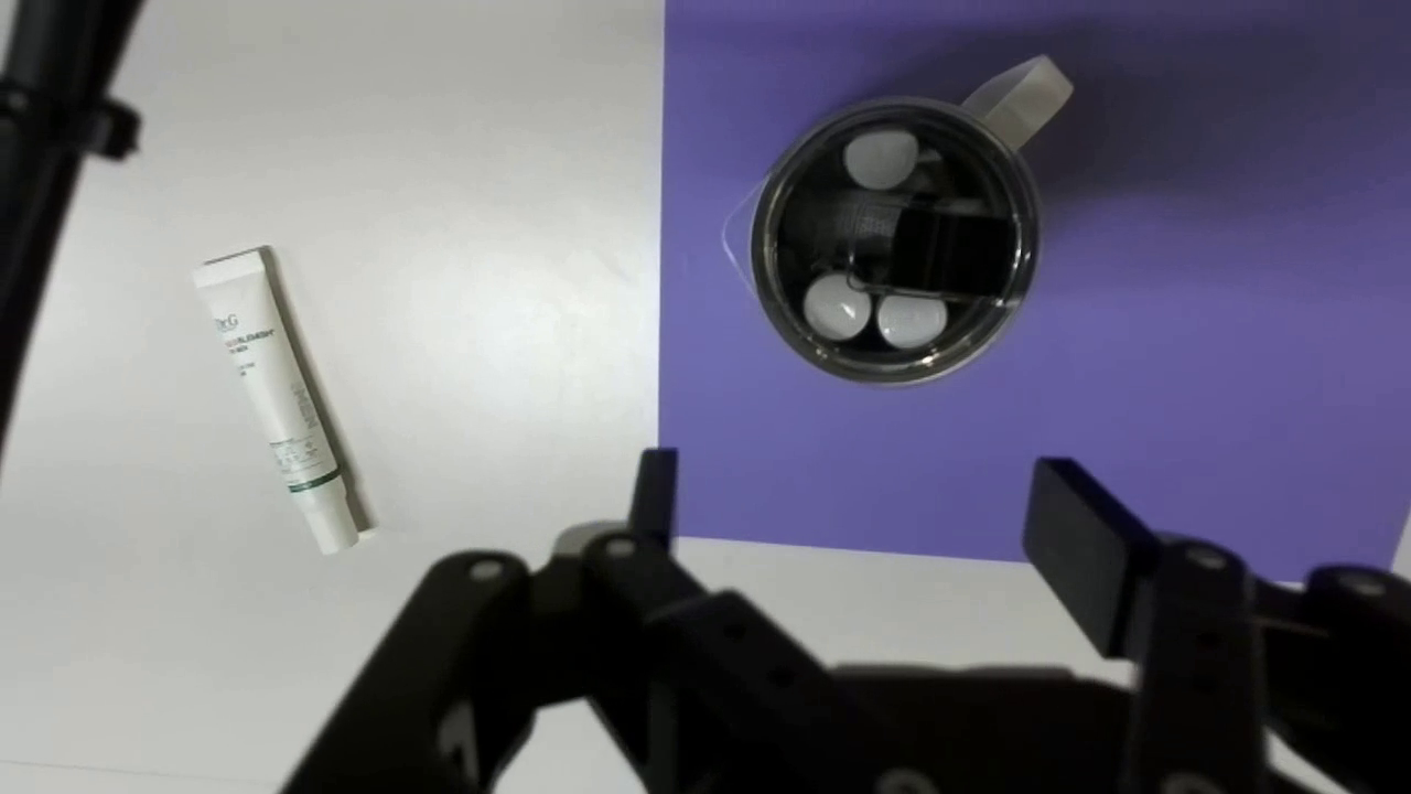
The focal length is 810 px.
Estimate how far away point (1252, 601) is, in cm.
11.0
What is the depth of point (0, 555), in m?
0.43
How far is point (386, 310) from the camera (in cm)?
36.7
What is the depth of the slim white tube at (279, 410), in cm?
36.9
